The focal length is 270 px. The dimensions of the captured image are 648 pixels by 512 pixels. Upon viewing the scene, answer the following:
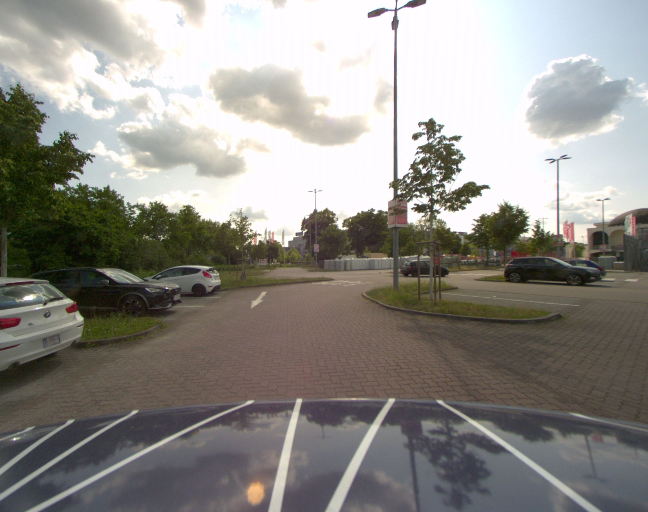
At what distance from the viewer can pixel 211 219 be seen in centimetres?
7265

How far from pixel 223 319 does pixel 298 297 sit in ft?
16.1

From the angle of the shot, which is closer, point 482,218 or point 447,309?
point 447,309

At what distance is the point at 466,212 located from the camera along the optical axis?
8.09m

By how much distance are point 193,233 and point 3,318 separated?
186ft

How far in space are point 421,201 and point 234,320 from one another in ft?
22.6

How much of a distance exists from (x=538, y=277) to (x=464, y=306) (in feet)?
35.4

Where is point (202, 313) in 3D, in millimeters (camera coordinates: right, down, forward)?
(-4063, 1927, 8695)

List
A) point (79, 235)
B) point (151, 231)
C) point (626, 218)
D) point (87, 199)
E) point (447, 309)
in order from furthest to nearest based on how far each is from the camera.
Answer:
point (626, 218)
point (151, 231)
point (87, 199)
point (79, 235)
point (447, 309)

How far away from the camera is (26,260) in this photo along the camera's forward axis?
13.3 meters

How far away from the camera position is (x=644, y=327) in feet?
24.0

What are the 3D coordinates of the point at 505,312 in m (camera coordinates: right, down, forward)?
(5.34, 1.69, 8.67)

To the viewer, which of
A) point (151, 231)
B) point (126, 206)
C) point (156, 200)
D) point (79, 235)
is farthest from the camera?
point (156, 200)

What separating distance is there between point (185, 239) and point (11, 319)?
153 ft

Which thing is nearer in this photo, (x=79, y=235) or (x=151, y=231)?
(x=79, y=235)

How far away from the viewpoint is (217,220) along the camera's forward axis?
72220mm

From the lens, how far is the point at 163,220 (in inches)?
1663

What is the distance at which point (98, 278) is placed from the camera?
7236mm

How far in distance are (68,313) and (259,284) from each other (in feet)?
41.4

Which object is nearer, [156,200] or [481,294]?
[481,294]

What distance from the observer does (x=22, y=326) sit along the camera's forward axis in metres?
3.25

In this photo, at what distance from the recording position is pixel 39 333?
3479 millimetres

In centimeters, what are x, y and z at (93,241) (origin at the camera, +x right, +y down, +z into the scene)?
(-1325, -80, 1451)
